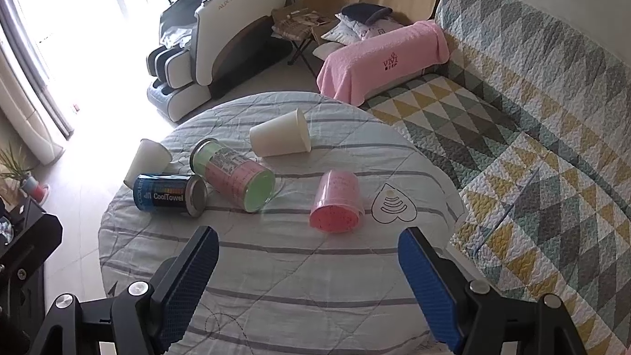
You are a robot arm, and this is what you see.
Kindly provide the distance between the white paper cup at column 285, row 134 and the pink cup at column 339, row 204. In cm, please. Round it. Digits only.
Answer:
16
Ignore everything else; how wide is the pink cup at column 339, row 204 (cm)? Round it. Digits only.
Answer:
6
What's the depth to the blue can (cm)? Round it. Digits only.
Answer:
39
